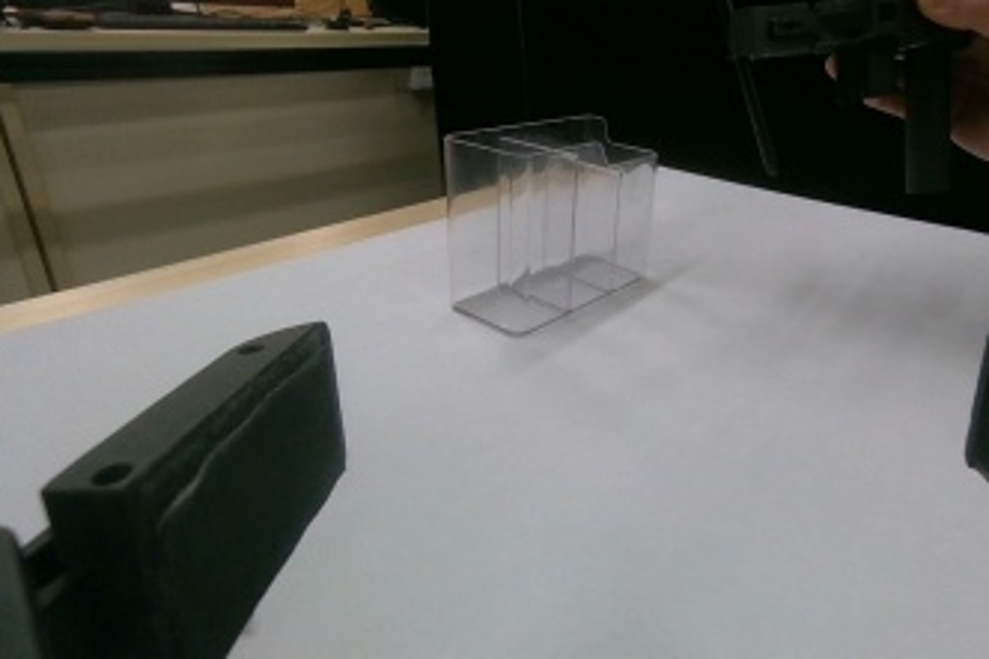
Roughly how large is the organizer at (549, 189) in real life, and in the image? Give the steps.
True span ≈ 12.3 cm
Edges: (548, 124), (556, 318)
Span in pixels = √((556 - 548)² + (318 - 124)²) = 194 px
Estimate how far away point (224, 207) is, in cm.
146.8
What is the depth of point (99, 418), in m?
0.270
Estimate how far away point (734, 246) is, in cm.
51.1
